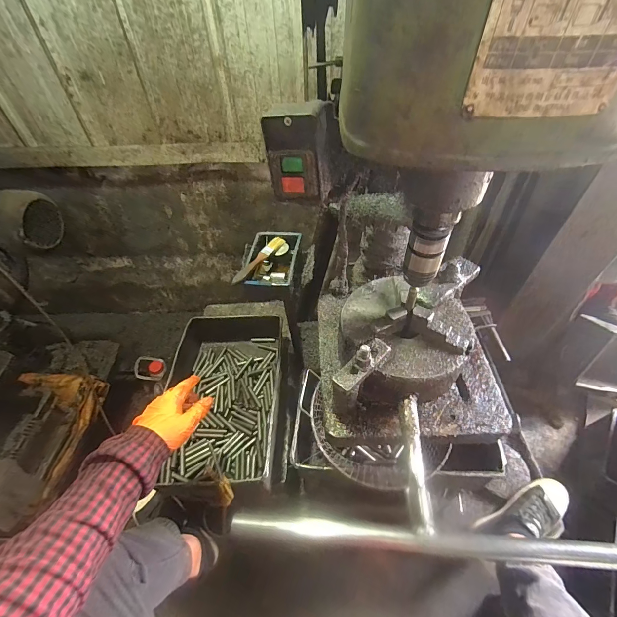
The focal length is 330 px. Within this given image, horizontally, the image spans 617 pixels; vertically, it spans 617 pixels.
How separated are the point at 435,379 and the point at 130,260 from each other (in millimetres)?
1661

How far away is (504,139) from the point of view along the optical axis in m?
0.207

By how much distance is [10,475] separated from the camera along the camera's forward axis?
823mm

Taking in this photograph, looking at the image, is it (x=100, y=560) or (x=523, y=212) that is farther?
(x=523, y=212)

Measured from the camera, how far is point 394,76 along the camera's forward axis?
0.199 m

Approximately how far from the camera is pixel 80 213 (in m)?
1.464

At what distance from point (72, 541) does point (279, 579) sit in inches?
40.07

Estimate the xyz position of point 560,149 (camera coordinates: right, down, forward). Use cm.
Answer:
(16.4, -10.3, 21.3)

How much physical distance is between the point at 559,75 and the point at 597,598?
145.5cm

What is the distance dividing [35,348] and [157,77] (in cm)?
94.6

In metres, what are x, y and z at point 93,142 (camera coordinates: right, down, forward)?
(-0.763, -0.588, 1.165)

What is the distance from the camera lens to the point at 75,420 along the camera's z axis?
1021mm

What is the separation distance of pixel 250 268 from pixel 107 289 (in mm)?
1522

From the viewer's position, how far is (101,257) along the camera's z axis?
1.665 metres

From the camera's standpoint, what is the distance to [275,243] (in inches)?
27.03

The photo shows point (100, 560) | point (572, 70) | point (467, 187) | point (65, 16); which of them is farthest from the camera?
point (65, 16)

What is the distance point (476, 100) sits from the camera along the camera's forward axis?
19.4 centimetres

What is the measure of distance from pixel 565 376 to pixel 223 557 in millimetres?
1586

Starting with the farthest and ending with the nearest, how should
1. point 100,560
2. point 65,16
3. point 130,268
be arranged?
point 130,268 → point 65,16 → point 100,560

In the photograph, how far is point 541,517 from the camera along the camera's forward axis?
0.764 meters

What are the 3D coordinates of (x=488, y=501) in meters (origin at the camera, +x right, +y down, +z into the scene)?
(0.473, 0.508, 0.863)

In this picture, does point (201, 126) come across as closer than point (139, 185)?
Yes

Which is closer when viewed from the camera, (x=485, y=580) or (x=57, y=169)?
(x=485, y=580)
